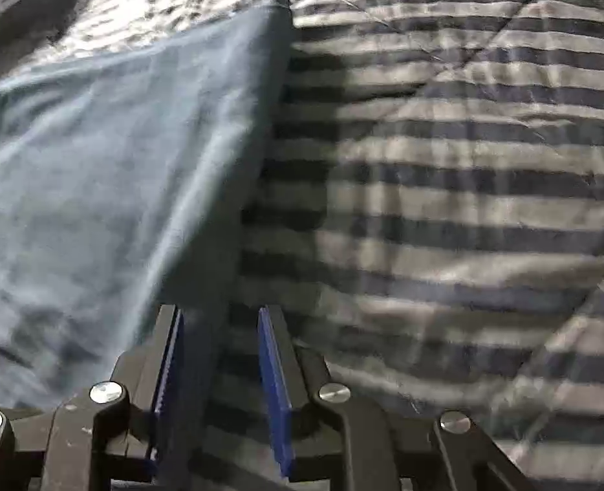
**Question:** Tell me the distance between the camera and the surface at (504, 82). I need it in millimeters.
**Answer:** 144 millimeters

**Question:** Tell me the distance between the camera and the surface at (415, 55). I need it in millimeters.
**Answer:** 163 millimeters

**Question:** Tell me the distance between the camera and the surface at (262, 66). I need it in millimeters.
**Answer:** 166 millimeters

